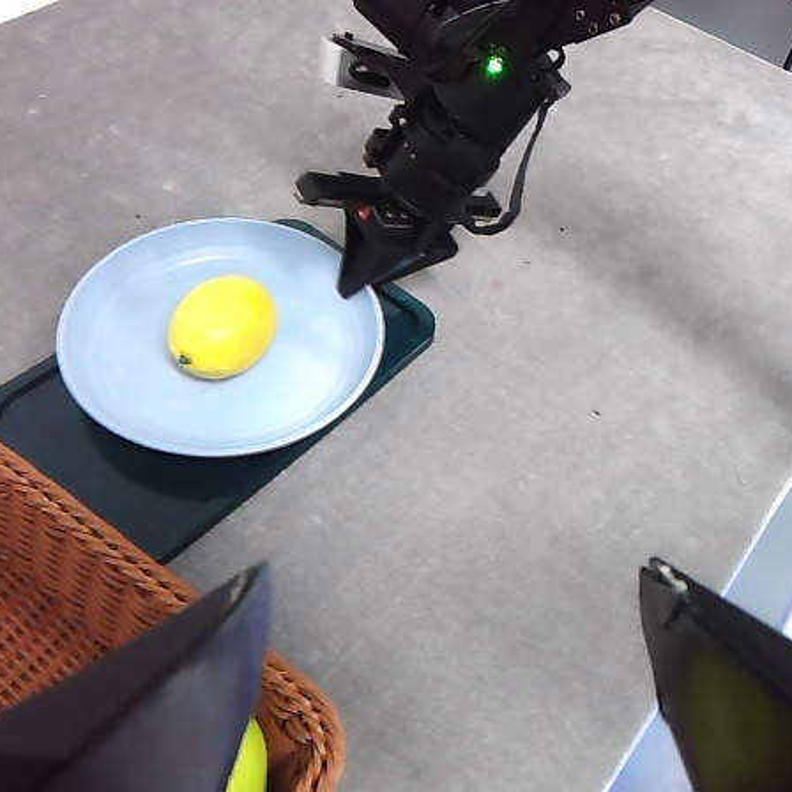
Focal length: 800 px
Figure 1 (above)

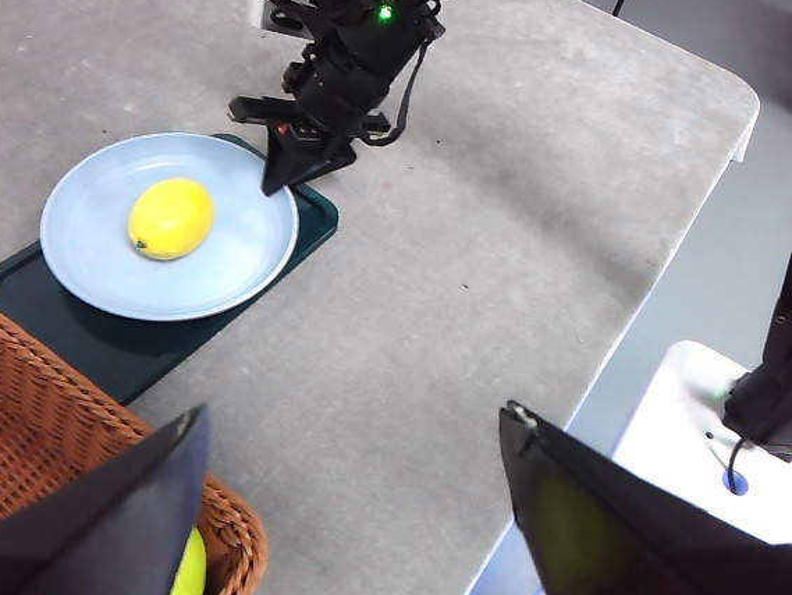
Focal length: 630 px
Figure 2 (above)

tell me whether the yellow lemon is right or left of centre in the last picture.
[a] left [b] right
a
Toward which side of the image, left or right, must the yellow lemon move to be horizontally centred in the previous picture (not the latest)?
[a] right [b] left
a
